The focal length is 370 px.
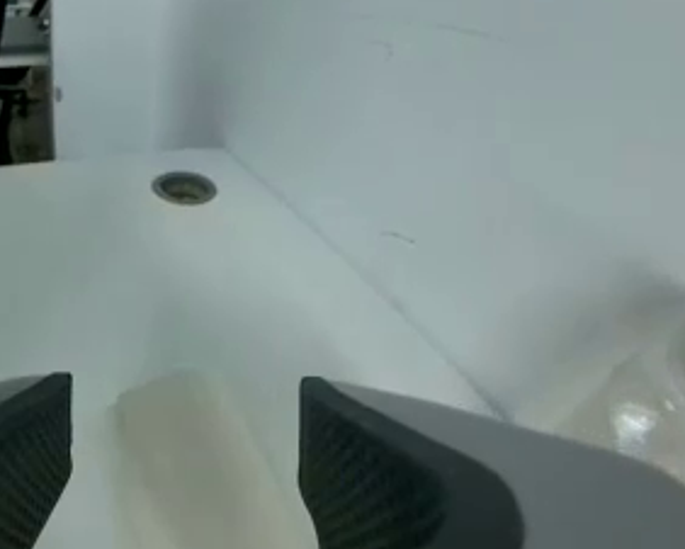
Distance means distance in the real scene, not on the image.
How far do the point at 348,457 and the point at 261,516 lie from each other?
0.118 meters

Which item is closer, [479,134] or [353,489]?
[353,489]

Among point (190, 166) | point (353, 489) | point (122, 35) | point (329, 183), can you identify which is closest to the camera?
point (353, 489)

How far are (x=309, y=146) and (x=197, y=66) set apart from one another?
25.3 cm

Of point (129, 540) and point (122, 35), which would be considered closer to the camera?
point (129, 540)

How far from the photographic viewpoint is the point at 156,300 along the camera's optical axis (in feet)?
0.745

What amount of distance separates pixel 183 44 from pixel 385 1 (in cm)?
36.7

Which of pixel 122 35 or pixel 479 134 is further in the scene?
pixel 122 35

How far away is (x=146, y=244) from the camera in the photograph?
0.260m

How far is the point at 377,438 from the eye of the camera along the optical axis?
7.0 centimetres

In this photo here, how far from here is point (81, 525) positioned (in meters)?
0.121

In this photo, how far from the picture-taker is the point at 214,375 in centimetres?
20.6

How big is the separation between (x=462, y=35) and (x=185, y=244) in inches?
9.63

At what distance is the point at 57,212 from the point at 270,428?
9.63 inches

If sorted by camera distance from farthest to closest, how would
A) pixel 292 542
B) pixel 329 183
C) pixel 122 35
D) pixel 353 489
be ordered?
1. pixel 122 35
2. pixel 329 183
3. pixel 292 542
4. pixel 353 489

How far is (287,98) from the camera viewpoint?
325 mm

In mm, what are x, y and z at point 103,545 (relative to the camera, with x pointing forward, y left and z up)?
(121, 88, -123)

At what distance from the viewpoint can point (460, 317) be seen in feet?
0.866

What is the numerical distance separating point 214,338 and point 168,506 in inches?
4.09

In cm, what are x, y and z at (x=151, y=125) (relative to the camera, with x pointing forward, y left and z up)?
(57.5, 33.8, 27.7)

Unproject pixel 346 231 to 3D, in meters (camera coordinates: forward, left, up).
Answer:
(0.321, -0.004, 0.036)

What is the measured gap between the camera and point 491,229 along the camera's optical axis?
0.759 feet

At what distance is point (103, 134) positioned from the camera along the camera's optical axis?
522 mm
